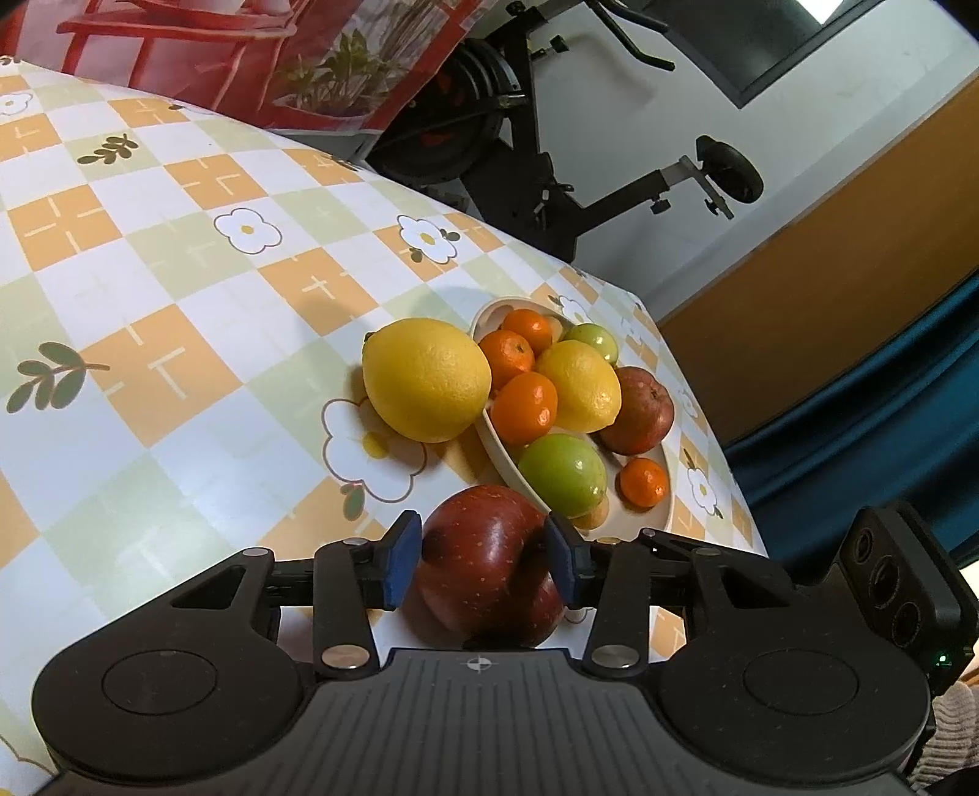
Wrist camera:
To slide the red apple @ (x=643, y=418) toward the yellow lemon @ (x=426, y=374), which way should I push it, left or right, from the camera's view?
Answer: Left
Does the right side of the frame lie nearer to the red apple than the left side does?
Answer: Yes
